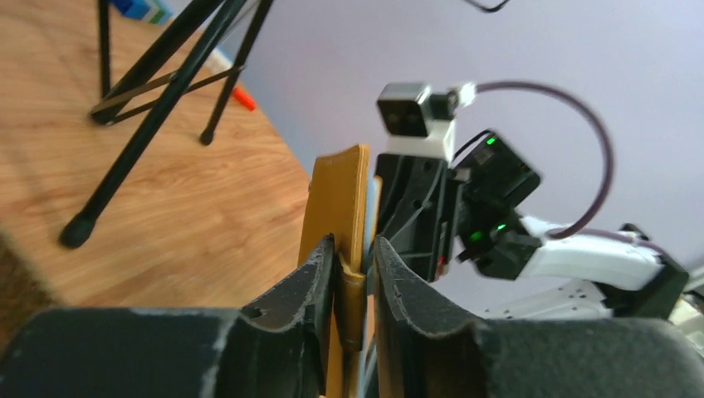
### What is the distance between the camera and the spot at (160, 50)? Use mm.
It's about 343mm away.

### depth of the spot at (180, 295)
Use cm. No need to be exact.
Roughly 35cm.

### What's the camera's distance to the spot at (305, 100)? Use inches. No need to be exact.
The spot at (305, 100) sits about 32in away.

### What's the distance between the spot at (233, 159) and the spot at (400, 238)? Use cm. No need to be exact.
I'd say 41cm.

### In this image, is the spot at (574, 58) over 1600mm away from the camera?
No

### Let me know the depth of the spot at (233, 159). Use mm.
Estimated at 580mm.

